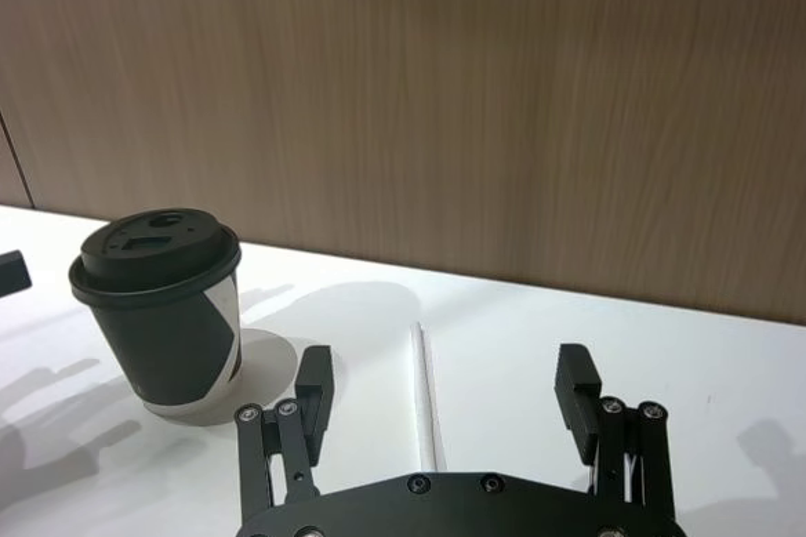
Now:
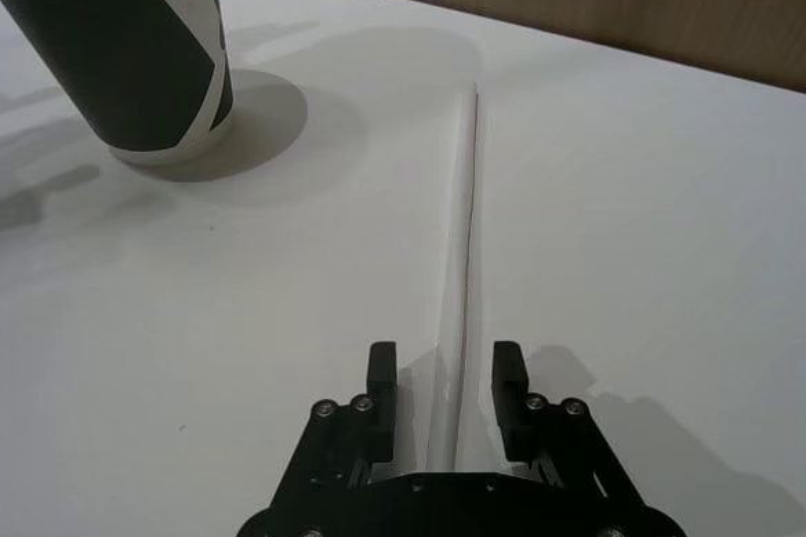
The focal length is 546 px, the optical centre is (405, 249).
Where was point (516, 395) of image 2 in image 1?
on the gripper
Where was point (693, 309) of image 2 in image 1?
hidden
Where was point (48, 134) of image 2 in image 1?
[91, 399]
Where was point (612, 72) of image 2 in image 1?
[514, 301]
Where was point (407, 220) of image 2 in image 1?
[385, 433]
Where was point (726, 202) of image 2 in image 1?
[608, 388]
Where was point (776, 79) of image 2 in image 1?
[625, 294]
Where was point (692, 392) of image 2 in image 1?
hidden
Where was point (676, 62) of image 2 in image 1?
[557, 288]
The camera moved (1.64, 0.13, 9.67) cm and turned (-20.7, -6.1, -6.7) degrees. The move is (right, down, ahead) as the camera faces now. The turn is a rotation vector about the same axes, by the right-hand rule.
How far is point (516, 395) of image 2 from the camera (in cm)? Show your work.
In image 1: it moves with the camera, so can't triangulate
Estimated depth ≈ 15.9 cm
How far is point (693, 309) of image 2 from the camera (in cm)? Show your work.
In image 1: hidden, so can't triangulate
Estimated depth ≈ 20.9 cm
